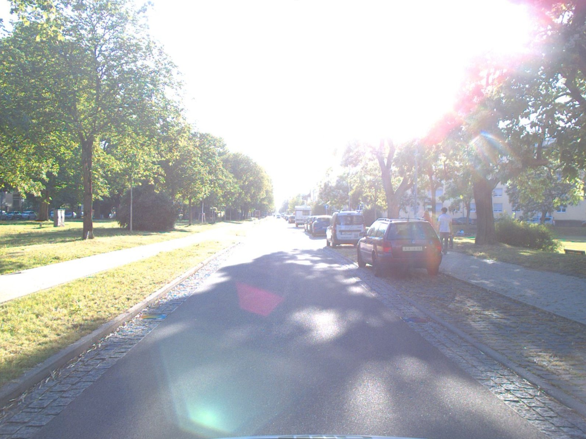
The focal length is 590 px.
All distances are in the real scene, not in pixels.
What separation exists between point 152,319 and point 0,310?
218 cm

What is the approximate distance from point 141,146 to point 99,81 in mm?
3777

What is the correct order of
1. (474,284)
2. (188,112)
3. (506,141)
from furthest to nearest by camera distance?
(188,112) > (506,141) > (474,284)

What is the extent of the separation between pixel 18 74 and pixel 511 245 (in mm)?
20069

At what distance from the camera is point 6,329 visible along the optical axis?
24.4 feet

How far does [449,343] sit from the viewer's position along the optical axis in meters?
7.67

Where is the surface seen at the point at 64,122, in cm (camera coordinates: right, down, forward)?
(-893, -362, 2314)

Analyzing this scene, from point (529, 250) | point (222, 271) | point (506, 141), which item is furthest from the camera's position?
point (529, 250)

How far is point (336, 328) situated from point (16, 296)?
5477 millimetres

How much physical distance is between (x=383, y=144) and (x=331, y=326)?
37.8 meters

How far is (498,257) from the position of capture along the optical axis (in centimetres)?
1980

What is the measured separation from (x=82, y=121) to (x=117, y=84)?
2.30 metres

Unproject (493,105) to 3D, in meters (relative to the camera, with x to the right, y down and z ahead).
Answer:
(5.83, -3.17, 17.17)

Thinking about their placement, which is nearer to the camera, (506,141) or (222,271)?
(222,271)

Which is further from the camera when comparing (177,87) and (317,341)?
(177,87)

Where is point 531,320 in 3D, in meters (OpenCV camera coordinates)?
(3.68, 1.49, 9.15)

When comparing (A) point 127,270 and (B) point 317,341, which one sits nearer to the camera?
(B) point 317,341

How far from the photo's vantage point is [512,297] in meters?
11.4

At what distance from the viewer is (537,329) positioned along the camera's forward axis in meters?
8.41

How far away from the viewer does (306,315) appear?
945cm

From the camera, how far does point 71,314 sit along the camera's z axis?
8.98 meters

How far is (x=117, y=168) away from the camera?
2855 centimetres

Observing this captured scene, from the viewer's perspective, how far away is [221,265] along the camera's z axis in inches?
736
